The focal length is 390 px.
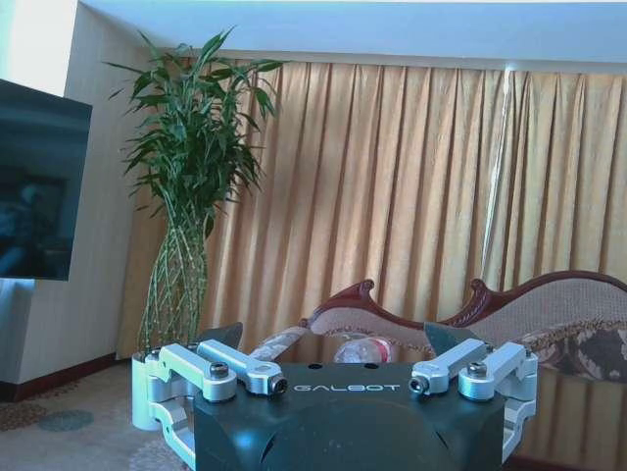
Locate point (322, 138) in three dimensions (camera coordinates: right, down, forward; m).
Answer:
(0.053, -0.708, 2.671)

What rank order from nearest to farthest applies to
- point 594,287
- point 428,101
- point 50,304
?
point 594,287
point 50,304
point 428,101

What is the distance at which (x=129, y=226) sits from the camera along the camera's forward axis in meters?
2.814

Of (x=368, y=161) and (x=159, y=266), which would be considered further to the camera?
(x=368, y=161)

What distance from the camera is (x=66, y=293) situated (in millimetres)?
2312

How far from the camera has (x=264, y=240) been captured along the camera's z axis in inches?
106.02

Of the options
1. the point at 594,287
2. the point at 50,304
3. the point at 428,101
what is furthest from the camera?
the point at 428,101

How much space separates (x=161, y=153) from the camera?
6.543 ft

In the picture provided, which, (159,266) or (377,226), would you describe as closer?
(159,266)

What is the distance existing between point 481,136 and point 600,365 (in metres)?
1.509

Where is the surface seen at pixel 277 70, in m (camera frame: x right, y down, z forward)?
(-0.262, -1.194, 2.681)

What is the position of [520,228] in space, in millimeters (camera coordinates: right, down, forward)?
(1325, -82, 2465)

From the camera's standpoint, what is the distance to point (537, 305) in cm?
186.5

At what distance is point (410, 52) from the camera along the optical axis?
2.357 m

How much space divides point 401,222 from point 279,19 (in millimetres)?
1412

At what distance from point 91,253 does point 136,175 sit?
65.1cm

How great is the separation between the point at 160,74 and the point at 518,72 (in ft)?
7.232

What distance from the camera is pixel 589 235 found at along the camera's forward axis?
7.819 feet

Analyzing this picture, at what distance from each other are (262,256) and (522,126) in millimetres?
1926

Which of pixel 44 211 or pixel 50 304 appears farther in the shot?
pixel 50 304

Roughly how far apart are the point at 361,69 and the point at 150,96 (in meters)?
1.409

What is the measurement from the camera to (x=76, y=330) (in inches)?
95.55

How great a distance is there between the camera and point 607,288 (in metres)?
1.833
